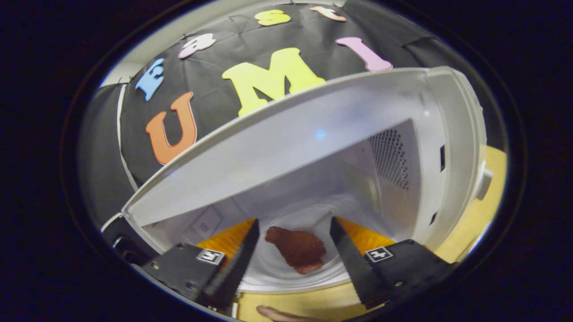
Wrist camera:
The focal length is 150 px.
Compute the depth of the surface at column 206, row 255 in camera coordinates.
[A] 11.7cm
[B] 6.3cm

[B] 6.3cm

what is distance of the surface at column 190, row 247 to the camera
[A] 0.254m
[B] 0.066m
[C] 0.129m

[B] 0.066m

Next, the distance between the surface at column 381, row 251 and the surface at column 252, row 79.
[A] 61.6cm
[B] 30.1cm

[A] 61.6cm

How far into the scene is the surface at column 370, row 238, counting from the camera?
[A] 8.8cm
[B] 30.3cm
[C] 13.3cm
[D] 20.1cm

[A] 8.8cm

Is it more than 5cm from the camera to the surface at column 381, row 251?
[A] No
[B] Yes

[B] Yes

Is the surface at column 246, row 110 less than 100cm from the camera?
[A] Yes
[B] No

[A] Yes

